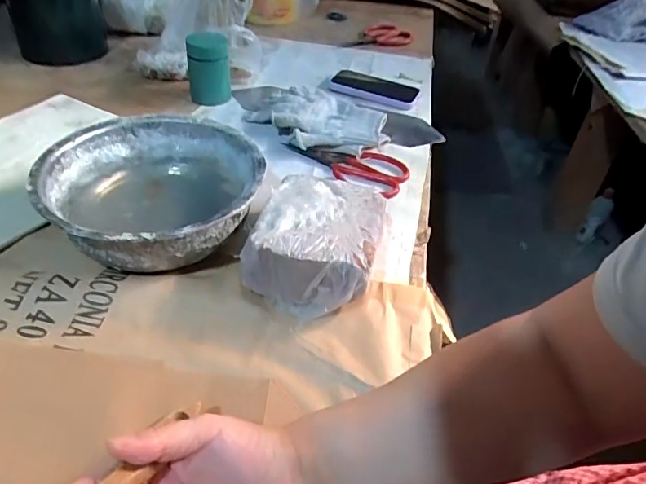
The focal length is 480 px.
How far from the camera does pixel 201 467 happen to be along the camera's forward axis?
10.91 inches

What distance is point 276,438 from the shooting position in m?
0.295

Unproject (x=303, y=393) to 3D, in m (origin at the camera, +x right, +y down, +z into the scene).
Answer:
(-0.016, 0.121, 0.381)

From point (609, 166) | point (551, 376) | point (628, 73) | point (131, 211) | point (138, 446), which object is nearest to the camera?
point (138, 446)

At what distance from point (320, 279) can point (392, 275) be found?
0.107 metres

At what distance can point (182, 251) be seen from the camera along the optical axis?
434mm

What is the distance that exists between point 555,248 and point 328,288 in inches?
55.31

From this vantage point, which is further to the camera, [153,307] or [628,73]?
[628,73]

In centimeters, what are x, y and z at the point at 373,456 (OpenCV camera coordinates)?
(3.1, 13.3, 29.6)

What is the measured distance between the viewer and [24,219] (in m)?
0.489

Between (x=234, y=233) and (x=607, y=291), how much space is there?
331mm

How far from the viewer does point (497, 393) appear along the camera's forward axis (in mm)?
297

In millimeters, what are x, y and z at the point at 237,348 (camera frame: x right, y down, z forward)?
(-73, 91, 408)

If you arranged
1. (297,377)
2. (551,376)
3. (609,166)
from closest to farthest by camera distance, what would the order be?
(551,376), (297,377), (609,166)

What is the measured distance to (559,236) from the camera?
5.278 ft

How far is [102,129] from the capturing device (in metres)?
0.532

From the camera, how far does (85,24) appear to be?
0.849 metres

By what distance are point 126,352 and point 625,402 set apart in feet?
1.203

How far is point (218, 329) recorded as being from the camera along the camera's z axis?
0.417 metres

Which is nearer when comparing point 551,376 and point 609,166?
point 551,376

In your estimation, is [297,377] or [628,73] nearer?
[297,377]

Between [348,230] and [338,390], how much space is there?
146 mm

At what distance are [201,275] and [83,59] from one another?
0.648m
